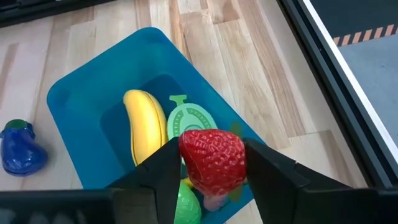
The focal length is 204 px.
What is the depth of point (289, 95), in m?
0.229
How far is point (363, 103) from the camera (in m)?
0.198
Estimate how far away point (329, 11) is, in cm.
131.3
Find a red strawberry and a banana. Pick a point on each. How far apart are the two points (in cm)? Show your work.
Red strawberry: pixel (212, 160), depth ≈ 9.2 cm
Banana: pixel (145, 134), depth ≈ 19.9 cm
Offset in the image plane ≈ 5.8 cm
Depth offset = 19.9 - 9.2 = 10.7 cm
Straight-line distance = sqrt(offset in the image plane^2 + depth offset^2) = sqrt(5.8^2 + 10.7^2) = 12.2 cm
